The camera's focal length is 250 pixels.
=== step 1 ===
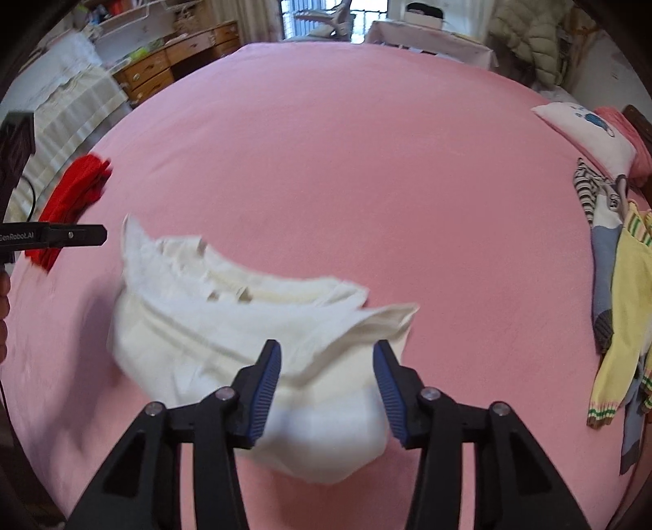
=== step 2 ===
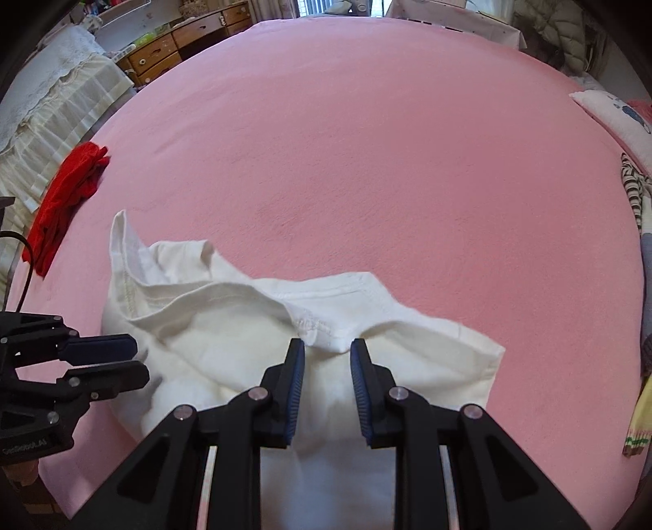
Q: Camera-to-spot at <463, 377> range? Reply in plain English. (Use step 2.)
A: Roughly 12.7 centimetres from the viewpoint.
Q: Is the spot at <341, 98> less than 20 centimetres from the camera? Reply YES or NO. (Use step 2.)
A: NO.
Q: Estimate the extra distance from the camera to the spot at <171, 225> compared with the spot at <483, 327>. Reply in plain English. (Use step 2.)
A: The spot at <171, 225> sits 5.2 centimetres further back.
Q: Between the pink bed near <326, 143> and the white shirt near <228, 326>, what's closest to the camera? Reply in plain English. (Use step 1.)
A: The white shirt is nearer the lens.
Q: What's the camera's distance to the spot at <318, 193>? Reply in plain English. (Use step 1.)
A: Around 28.0 centimetres.
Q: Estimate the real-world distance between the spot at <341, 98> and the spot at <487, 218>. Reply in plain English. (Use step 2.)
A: Close to 22.6 centimetres.
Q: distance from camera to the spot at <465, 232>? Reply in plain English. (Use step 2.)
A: It's about 17.9 centimetres away.
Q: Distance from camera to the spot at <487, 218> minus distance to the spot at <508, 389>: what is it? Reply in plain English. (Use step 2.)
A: 4.8 centimetres.
